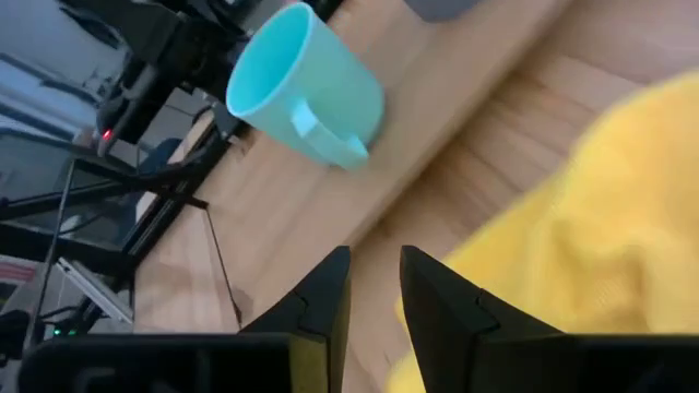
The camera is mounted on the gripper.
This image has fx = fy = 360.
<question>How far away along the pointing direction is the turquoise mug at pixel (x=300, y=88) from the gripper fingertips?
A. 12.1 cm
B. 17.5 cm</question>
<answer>A</answer>
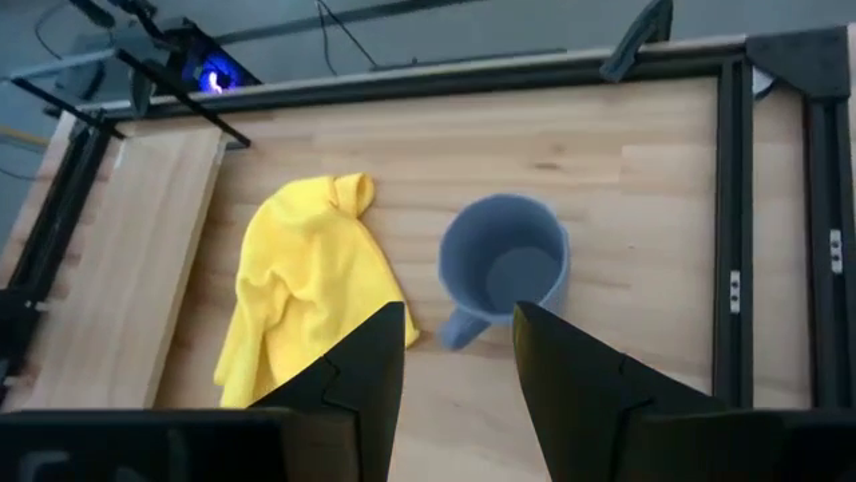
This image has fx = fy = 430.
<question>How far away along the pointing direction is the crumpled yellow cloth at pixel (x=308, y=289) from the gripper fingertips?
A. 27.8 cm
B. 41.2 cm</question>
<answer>A</answer>
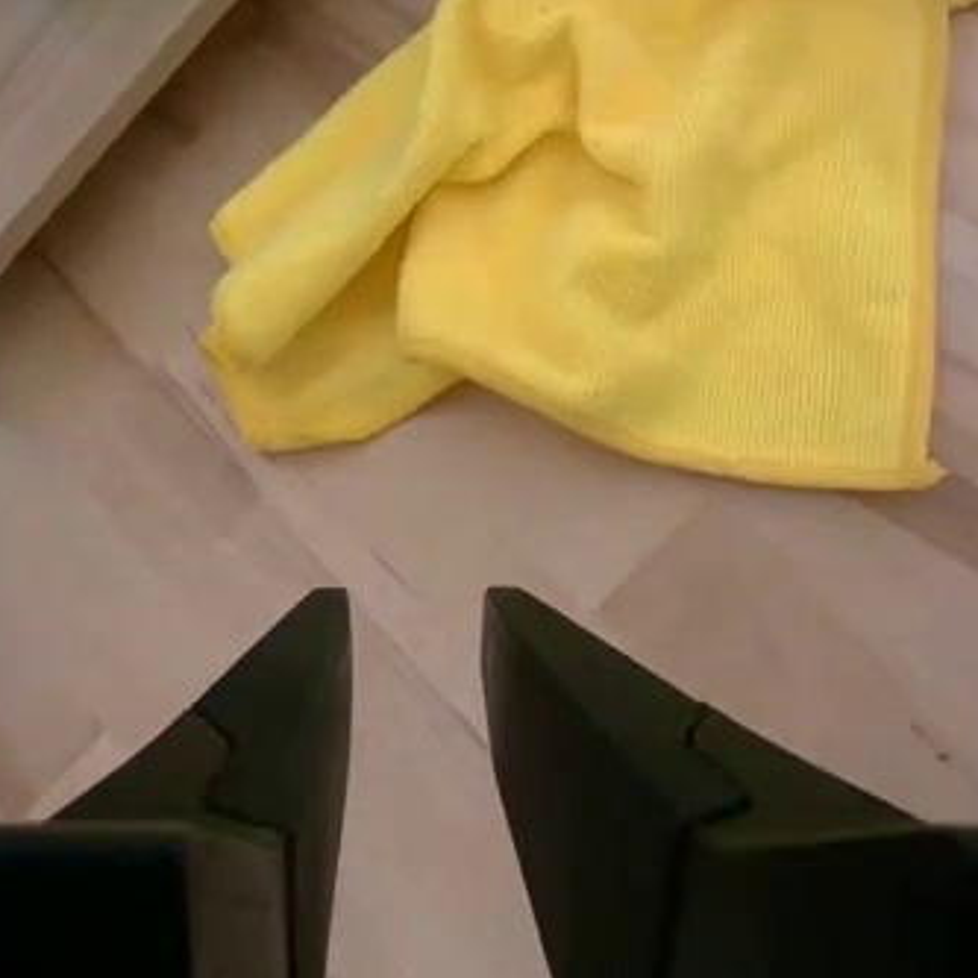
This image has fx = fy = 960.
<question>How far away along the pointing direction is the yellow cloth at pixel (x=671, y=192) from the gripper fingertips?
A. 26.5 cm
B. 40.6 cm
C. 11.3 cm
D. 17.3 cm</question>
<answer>D</answer>
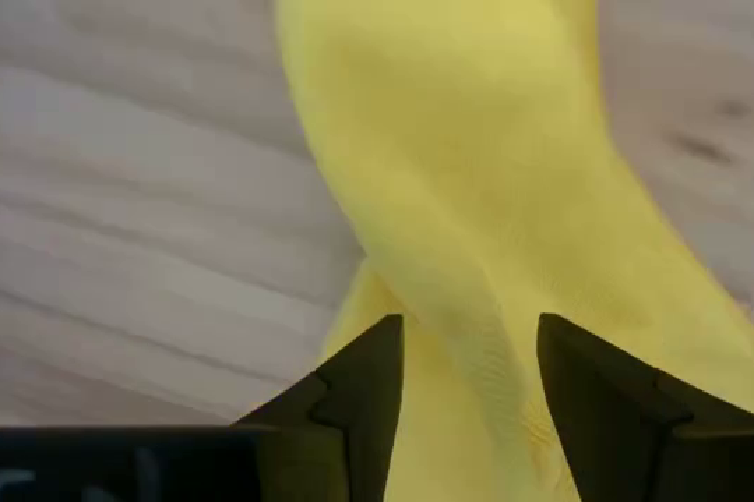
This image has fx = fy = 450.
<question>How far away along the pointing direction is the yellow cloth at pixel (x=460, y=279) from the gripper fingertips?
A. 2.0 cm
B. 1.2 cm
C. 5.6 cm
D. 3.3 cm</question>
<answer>C</answer>
